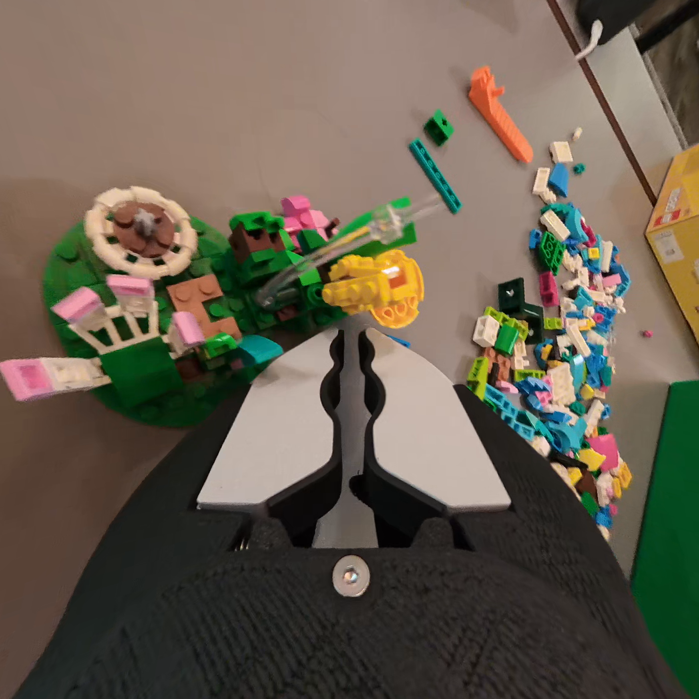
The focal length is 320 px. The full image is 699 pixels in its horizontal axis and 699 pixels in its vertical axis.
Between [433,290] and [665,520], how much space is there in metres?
0.289

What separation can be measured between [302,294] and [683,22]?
2.065m

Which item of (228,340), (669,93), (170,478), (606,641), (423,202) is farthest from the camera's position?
(669,93)

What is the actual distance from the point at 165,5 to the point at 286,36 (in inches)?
2.03

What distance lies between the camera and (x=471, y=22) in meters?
0.232

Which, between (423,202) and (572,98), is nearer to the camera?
(423,202)

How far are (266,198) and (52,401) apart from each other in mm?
108

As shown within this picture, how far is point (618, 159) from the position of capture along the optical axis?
0.334 metres

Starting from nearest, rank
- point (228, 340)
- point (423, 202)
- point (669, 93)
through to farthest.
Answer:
1. point (228, 340)
2. point (423, 202)
3. point (669, 93)

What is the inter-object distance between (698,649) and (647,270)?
32.4 centimetres

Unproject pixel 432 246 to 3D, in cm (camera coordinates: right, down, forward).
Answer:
(5.0, -6.0, 18.9)

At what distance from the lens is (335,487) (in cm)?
7.4

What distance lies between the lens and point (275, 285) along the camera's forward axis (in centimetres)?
10.7

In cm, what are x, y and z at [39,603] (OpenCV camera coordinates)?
(-9.0, 7.4, 9.5)

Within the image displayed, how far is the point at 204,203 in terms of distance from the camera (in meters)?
0.130

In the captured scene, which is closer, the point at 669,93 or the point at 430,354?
the point at 430,354

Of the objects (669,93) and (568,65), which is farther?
(669,93)

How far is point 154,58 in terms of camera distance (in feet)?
0.417

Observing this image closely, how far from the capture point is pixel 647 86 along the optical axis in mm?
401

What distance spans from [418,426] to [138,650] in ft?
0.207

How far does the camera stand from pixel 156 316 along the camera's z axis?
10.0cm

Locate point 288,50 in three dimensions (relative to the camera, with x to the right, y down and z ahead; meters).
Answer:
(-0.029, -0.143, 0.157)

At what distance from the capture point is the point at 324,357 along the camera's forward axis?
0.107 metres
